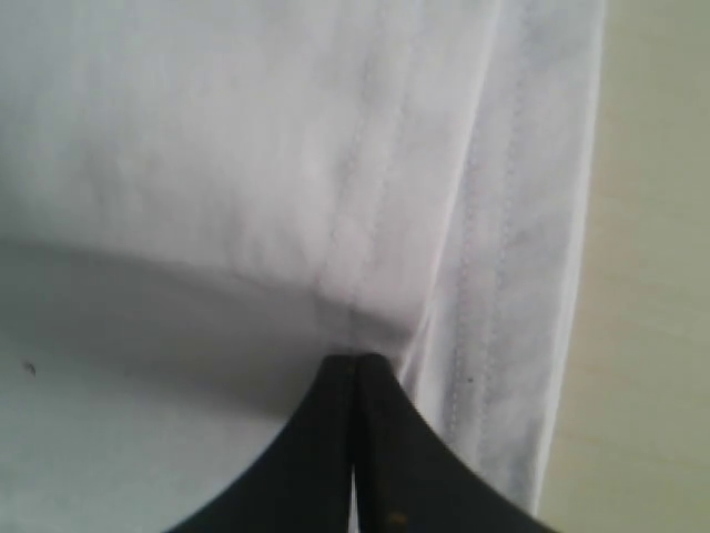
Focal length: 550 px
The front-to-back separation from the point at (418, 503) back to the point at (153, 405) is 5 centimetres.
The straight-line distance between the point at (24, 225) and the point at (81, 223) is 1 centimetre.
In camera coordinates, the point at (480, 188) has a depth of 11 centimetres.
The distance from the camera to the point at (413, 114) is 11 centimetres.
